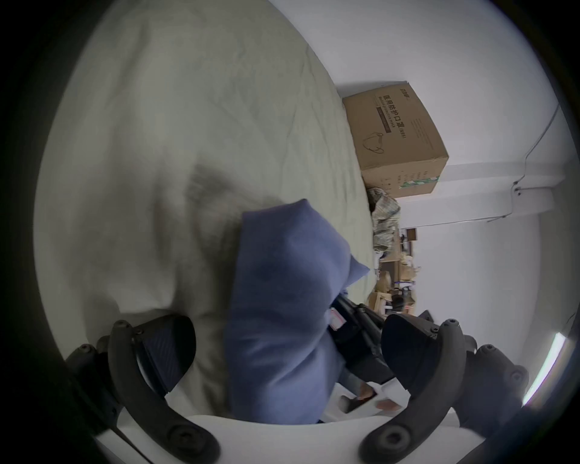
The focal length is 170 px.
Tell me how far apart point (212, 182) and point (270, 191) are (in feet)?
0.191

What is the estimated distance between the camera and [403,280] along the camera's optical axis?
220.6 cm

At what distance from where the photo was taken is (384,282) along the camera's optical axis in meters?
1.715

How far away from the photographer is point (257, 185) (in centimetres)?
13.0

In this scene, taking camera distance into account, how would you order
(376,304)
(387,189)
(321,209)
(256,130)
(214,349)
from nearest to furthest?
(214,349) → (256,130) → (321,209) → (387,189) → (376,304)

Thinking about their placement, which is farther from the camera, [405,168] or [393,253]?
[393,253]

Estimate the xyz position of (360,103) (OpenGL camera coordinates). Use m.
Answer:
(0.442, 0.812, -0.816)

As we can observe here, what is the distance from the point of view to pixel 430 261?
7.596 feet

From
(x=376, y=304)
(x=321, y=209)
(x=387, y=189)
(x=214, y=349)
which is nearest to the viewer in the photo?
(x=214, y=349)

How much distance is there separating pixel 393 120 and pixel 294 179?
95.8cm

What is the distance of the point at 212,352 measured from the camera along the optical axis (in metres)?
0.083

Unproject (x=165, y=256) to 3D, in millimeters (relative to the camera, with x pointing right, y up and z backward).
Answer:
(-62, -12, -70)

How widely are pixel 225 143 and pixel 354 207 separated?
1.362 feet

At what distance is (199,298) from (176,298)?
0.014 m

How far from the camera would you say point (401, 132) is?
682mm

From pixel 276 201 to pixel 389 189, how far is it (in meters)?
1.082

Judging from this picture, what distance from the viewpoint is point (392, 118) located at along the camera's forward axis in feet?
2.323

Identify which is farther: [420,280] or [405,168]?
[420,280]

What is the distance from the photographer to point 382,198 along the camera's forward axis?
0.889m

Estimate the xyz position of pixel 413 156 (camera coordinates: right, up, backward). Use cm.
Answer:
(60.7, 37.5, -64.7)

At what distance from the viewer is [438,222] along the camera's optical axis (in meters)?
2.310

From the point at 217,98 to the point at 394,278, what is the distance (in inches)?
112.17

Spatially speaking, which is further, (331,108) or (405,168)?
(405,168)
